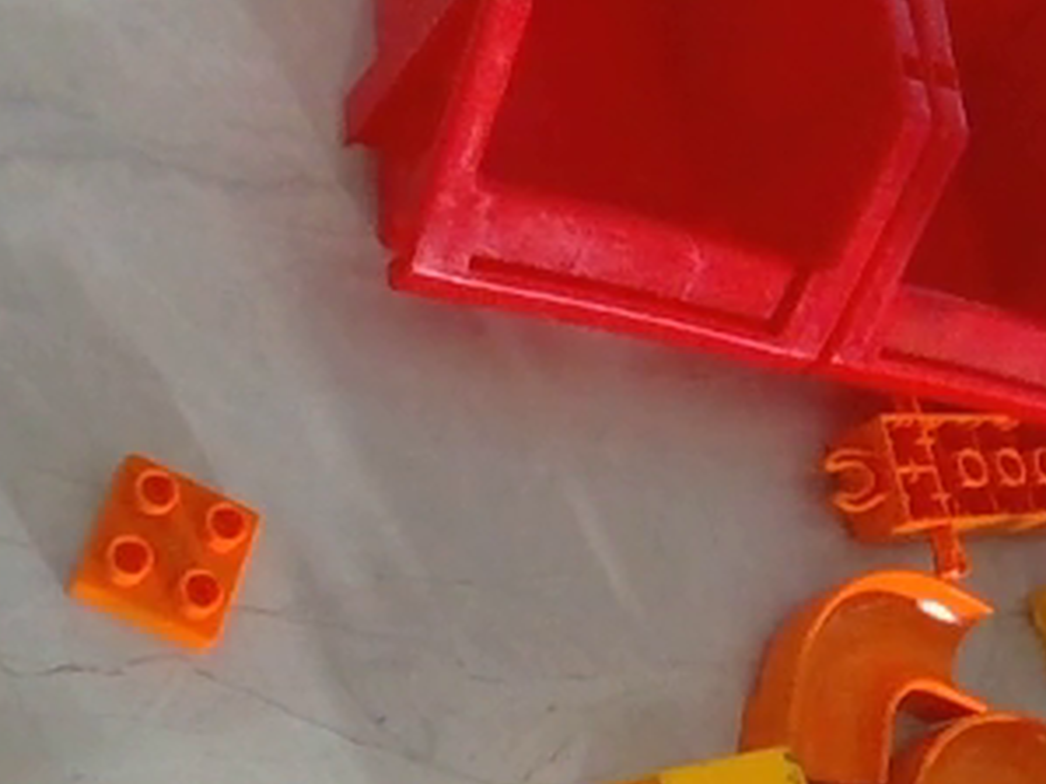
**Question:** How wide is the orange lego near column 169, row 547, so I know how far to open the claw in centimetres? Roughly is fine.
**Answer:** 3 centimetres.

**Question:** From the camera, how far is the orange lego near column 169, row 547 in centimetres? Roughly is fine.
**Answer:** 28 centimetres.

